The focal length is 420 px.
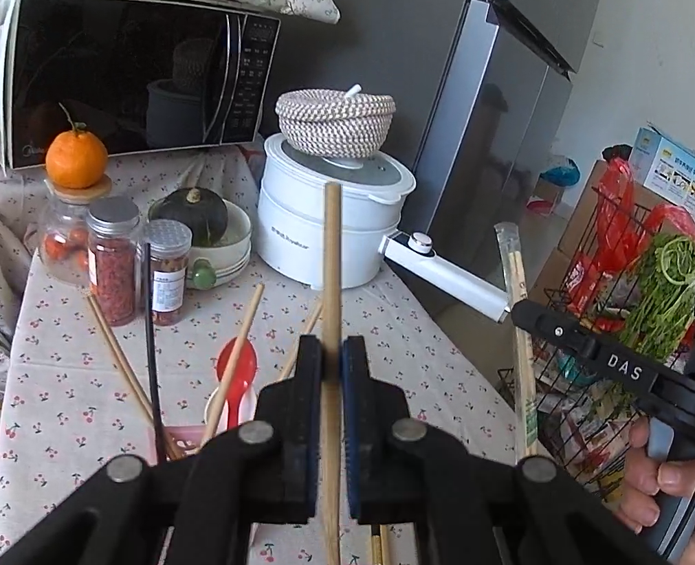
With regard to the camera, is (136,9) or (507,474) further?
(136,9)

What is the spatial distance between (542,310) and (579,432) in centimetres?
44.0

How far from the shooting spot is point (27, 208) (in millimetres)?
498

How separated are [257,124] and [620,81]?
8.711 ft

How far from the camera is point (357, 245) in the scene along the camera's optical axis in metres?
0.60

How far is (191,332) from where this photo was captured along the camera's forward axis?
49.4 cm

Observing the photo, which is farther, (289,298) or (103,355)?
(289,298)

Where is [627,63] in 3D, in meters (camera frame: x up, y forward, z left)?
(1.390, 2.075, -1.899)

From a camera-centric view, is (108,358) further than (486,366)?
No

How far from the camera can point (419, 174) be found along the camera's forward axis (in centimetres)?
75.8

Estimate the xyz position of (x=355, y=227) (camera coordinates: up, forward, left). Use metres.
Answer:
(0.075, 0.579, -0.011)

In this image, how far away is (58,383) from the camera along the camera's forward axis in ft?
1.19

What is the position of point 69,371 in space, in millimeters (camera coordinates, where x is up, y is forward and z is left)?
(-103, 379, 297)

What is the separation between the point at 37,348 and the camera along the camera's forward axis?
38.0 cm

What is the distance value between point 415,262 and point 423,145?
258 mm

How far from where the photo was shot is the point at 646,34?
1.91 metres

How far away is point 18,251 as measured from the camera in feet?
1.65

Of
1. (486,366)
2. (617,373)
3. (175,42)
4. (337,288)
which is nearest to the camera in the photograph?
(337,288)

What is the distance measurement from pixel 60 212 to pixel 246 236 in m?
0.26

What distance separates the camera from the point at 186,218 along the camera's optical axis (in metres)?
0.52

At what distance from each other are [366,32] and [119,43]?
0.48 m

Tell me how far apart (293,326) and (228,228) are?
6.74 inches

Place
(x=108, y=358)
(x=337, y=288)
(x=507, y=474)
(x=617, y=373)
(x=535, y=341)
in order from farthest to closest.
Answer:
(x=535, y=341), (x=108, y=358), (x=617, y=373), (x=337, y=288), (x=507, y=474)
